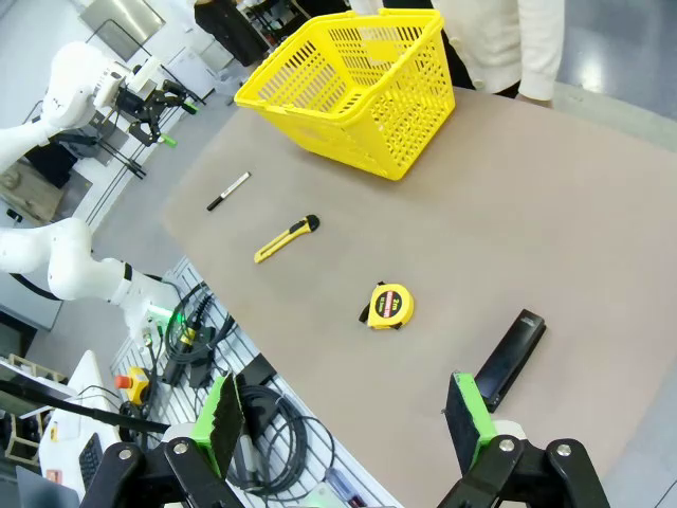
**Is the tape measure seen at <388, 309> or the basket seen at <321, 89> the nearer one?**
the tape measure

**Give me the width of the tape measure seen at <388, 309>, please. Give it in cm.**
6.0 cm

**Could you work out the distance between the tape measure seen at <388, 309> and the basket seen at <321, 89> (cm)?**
51.1 cm

